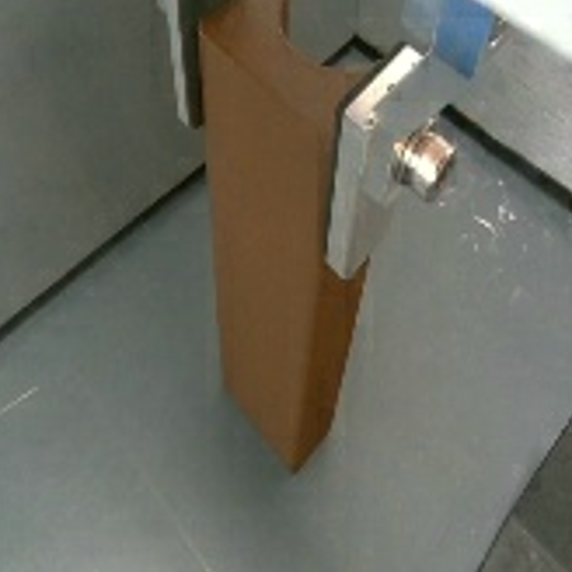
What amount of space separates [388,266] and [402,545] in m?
0.11

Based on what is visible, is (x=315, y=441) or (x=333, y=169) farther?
(x=315, y=441)

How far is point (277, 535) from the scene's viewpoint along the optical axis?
23.0 cm

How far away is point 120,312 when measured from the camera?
0.27 meters

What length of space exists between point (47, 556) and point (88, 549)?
17 mm

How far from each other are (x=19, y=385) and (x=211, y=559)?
4.37 inches

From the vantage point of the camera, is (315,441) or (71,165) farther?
(71,165)

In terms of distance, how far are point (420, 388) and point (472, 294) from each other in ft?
0.18

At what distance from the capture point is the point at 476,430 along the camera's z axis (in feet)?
0.85

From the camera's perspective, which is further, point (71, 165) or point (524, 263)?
point (524, 263)

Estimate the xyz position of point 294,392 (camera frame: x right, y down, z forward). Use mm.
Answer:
(3, 28, 192)

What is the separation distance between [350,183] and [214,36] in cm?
4.8

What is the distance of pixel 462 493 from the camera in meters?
0.24

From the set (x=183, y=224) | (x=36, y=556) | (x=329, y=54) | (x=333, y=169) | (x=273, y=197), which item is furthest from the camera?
(x=329, y=54)

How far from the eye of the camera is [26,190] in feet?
0.85

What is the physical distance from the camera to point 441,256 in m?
0.30

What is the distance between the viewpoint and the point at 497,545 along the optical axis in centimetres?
22.9

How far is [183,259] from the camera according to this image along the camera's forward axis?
292mm

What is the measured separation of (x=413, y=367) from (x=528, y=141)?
0.14 m

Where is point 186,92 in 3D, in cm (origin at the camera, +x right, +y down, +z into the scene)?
(-2.8, -4.1, 14.9)

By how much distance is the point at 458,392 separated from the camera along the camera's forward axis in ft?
0.88

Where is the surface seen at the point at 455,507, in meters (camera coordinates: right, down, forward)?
(0.073, 0.072, 0.241)

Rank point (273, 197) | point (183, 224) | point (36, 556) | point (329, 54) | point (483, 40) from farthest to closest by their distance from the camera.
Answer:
point (329, 54)
point (183, 224)
point (36, 556)
point (273, 197)
point (483, 40)
